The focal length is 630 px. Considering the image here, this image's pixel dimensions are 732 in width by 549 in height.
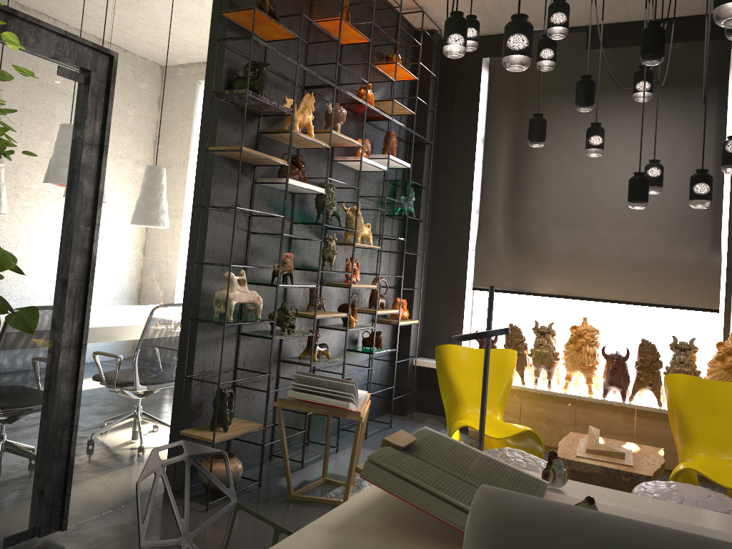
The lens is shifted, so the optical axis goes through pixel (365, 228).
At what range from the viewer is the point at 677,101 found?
5.69 metres

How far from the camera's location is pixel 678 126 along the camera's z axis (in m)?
5.67

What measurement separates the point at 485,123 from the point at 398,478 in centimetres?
539

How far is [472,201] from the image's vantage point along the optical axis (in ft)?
21.2

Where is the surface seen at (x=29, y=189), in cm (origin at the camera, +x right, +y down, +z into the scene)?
(-154, -18, 290)

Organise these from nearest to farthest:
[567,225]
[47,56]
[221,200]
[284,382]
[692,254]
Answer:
[47,56] < [221,200] < [284,382] < [692,254] < [567,225]

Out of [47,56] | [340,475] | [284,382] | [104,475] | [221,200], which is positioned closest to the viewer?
[47,56]

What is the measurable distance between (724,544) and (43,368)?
2.87 meters

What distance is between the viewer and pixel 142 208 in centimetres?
346

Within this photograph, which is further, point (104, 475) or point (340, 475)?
point (340, 475)

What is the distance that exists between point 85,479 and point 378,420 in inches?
128

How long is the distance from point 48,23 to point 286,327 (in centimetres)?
222

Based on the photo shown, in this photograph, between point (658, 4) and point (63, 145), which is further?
point (658, 4)

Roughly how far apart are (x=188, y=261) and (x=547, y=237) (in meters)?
3.61

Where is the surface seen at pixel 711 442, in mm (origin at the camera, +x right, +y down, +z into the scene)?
(2267, 1400, 4148)

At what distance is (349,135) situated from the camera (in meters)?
5.37

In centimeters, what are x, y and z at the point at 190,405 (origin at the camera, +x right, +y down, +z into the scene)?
(-105, 106, 378)

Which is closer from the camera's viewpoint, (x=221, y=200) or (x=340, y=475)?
(x=221, y=200)

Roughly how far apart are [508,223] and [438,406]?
6.51 ft

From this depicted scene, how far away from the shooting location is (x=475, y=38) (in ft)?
13.9

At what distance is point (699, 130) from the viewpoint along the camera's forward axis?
5586 millimetres

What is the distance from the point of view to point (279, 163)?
13.2 ft

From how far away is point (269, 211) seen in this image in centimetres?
440
